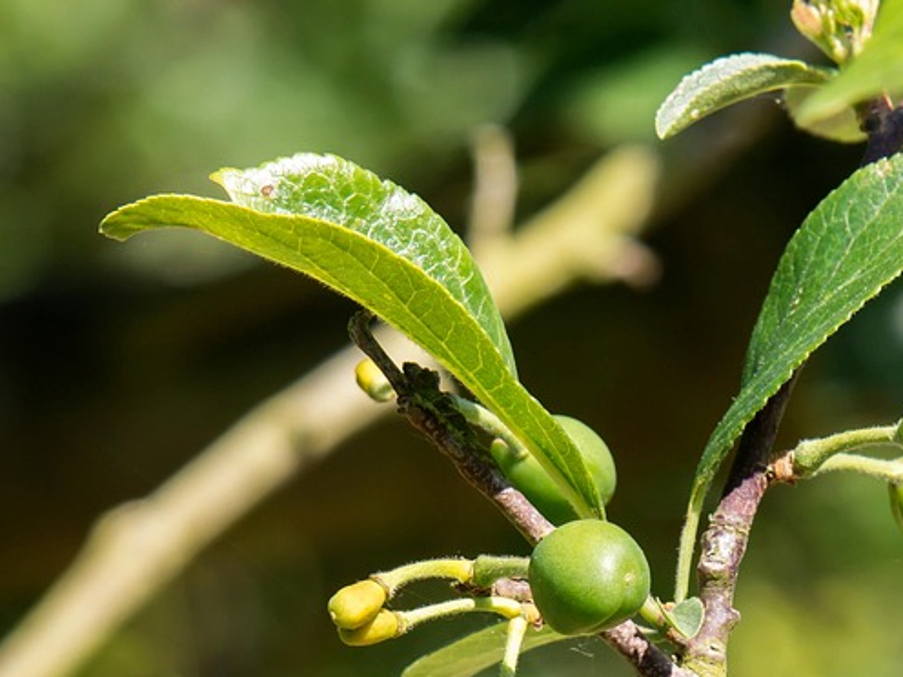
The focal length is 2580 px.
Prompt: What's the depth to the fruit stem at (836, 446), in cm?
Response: 20.9 centimeters.

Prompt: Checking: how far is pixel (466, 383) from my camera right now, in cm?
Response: 20.1 centimeters.

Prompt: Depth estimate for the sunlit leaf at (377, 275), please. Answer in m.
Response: 0.195 meters.

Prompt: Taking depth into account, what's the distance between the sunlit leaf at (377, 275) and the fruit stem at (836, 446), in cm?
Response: 4.0 centimeters.

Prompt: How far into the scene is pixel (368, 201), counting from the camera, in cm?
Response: 20.6 centimeters.

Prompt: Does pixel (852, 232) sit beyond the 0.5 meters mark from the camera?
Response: No.

